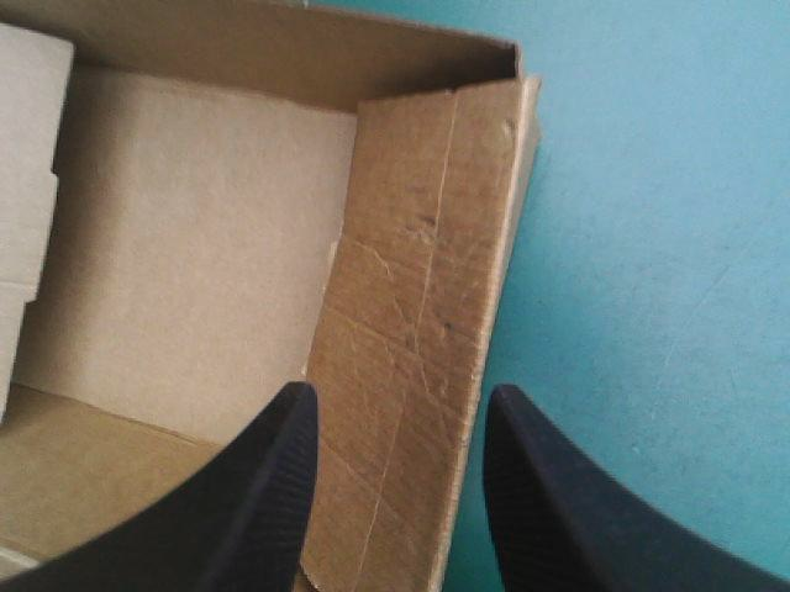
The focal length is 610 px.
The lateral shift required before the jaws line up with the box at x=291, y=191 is 5 centimeters left.
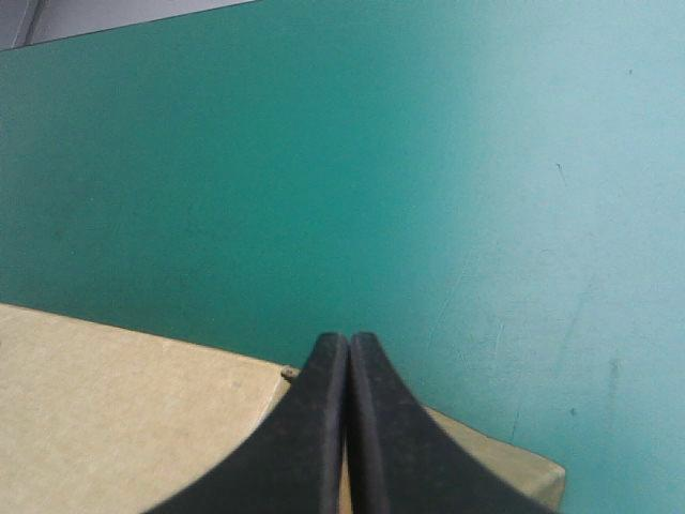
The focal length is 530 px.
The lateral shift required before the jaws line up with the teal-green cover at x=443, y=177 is 8 centimeters right.
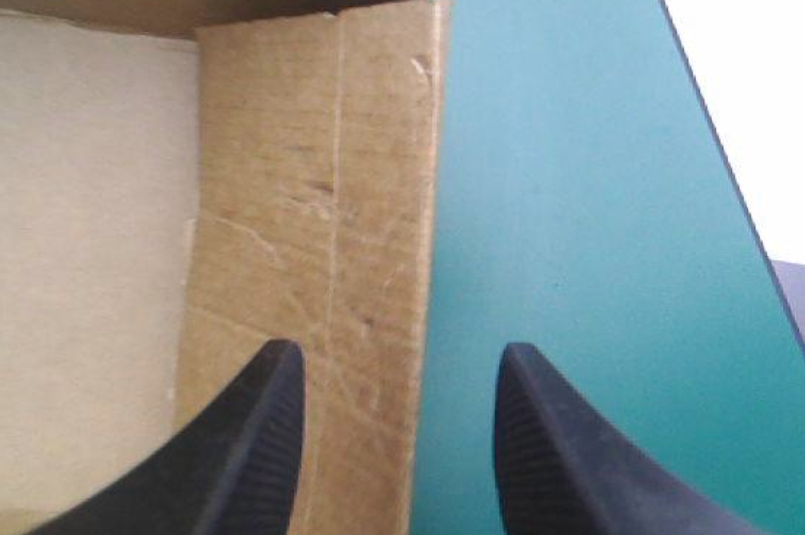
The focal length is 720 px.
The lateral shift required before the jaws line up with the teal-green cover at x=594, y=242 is 7 centimeters right.
